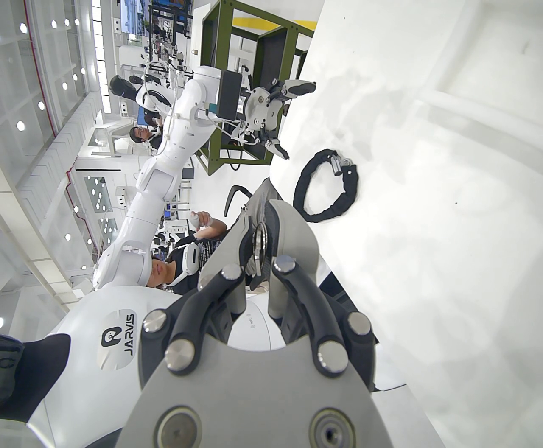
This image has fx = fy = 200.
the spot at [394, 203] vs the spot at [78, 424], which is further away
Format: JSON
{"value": "spot at [394, 203]"}
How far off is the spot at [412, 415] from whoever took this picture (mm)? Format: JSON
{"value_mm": 905}
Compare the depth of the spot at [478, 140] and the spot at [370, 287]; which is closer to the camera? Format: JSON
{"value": "spot at [478, 140]"}
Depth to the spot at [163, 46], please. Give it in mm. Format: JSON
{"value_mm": 4330}
